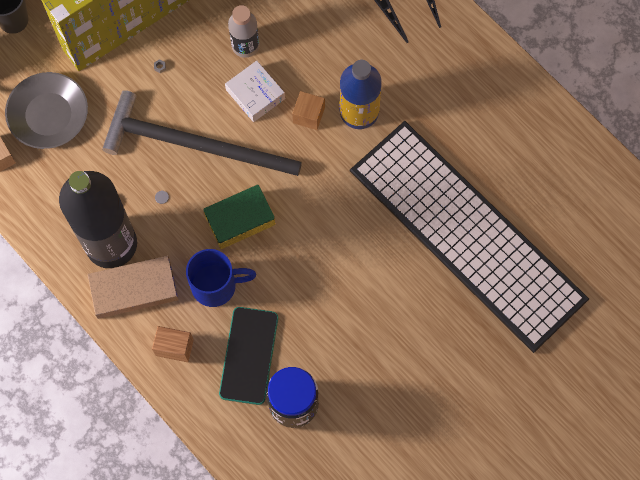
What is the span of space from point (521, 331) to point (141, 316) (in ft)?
2.043

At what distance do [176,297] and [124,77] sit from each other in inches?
16.34

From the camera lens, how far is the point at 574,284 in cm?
229.7

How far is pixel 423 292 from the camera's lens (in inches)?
90.88

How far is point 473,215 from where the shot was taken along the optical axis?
2330 mm

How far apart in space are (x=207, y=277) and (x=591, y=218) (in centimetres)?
65.0

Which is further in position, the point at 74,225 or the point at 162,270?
the point at 162,270

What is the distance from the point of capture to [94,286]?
2.288 meters

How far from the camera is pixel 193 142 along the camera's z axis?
236.5 cm

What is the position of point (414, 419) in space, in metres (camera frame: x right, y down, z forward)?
(0.152, 0.289, 2.245)

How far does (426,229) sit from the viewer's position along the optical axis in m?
2.323

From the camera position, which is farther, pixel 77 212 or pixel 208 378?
pixel 208 378

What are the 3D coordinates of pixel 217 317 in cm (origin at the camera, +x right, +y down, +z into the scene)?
(-16.9, 12.8, 229.8)

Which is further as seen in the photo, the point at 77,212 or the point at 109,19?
the point at 109,19

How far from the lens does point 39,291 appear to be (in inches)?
115.69

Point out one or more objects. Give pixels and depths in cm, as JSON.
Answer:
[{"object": "box", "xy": [132, 287], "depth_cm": 228.7}]

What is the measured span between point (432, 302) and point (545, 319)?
18.6 cm

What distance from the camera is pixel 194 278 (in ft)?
7.594
